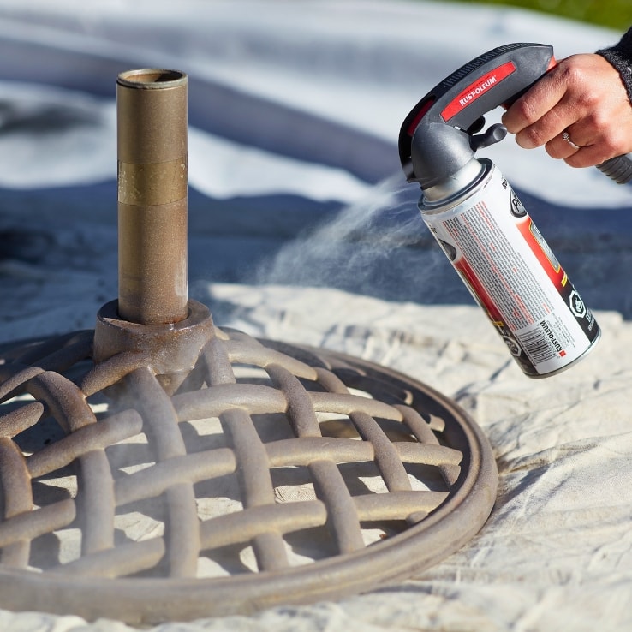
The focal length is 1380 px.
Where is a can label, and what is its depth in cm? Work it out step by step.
Location: (514, 276)
Edge pixels: (464, 200), (570, 363)
Apparent size = √((570 - 464)² + (363 - 200)²) = 194 px
True size ≈ 14.4 cm
Distance from the camera = focal length × true size / apparent size = 1380 × 14.4 / 194 = 102.4 cm
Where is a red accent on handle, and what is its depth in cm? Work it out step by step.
Location: (477, 90)
Edge pixels: (441, 116), (513, 62)
Apparent size = √((513 - 441)² + (116 - 62)²) = 90 px
True size ≈ 6.6 cm
Distance from the camera = focal length × true size / apparent size = 1380 × 6.6 / 90 = 101.2 cm
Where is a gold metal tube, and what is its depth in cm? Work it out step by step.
Location: (152, 195)
Edge pixels: (151, 68), (152, 324)
Apparent size = √((152 - 151)² + (324 - 68)²) = 256 px
True size ≈ 18.5 cm
Distance from the camera = focal length × true size / apparent size = 1380 × 18.5 / 256 = 99.7 cm
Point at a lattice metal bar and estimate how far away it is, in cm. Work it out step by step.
Location: (180, 491)
Edge pixels: (146, 368), (192, 575)
Apparent size = √((192 - 146)² + (575 - 368)²) = 212 px
True size ≈ 14.3 cm
Distance from the camera = focal length × true size / apparent size = 1380 × 14.3 / 212 = 93.1 cm
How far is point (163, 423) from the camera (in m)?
0.959
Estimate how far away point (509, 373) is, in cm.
129.2
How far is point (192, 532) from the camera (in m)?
0.910
